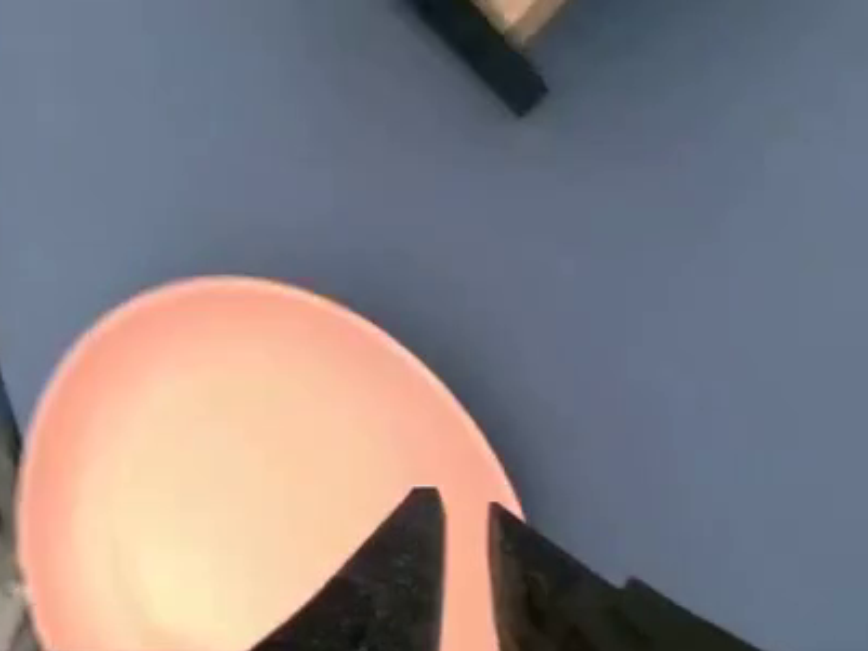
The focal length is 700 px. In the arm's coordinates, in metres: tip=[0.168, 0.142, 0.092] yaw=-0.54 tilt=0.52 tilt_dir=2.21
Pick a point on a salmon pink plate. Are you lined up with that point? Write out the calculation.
Salmon pink plate: pixel (232, 468)
Going straight down, the gripper lands at: (586, 409)
Gap right in the image ≈ -0.118 m
Gap up in the image ≈ -0.030 m
Image right, in the arm's axes = (cos(yaw), sin(yaw)) = (cos(-0.54), sin(-0.54)) = (0.858, -0.514)
Image up, in the arm's axes = (-sin(yaw), cos(yaw)) = (0.514, 0.858)
Move = gap right × image right + gap up × image up = -0.118 × (0.858, -0.514) + (-0.030) × (0.514, 0.858) = (-0.117, 0.035) m
Target = tip + move = (0.168, 0.142) + (-0.117, 0.035) = (0.051, 0.177) m
Distance to move = √((-0.117)² + 0.035²) = 0.122 m
Lined up (within 0.02 m)? 0.122 ≥ 0.02, so no
